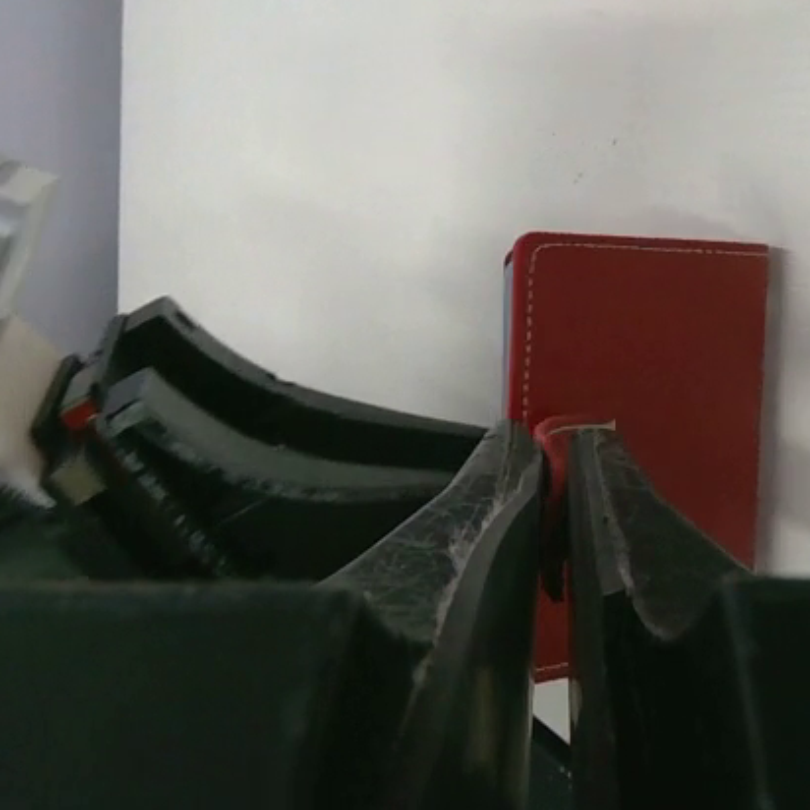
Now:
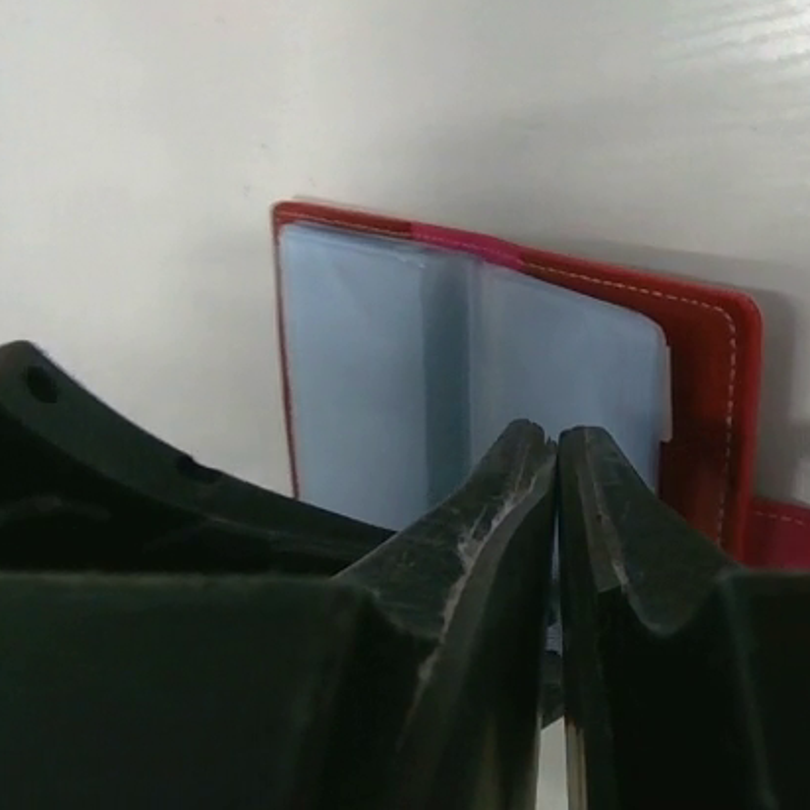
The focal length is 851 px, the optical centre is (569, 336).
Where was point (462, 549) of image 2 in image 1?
on the gripper
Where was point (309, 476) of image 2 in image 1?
hidden
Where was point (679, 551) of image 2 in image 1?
on the gripper
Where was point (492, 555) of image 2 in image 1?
on the gripper
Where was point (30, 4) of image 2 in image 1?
out of view
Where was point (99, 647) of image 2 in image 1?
on the gripper
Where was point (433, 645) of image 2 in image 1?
on the gripper
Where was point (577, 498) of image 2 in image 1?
on the gripper
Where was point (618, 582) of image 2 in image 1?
on the gripper
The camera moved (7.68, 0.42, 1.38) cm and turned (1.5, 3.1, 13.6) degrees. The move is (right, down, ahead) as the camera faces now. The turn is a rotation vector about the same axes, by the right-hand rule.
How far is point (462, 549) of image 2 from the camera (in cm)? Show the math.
Match in image 1: it moves with the camera, so can't triangulate
Estimated depth ≈ 8.6 cm
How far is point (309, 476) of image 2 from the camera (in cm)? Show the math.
Match in image 1: hidden, so can't triangulate
Estimated depth ≈ 24.8 cm
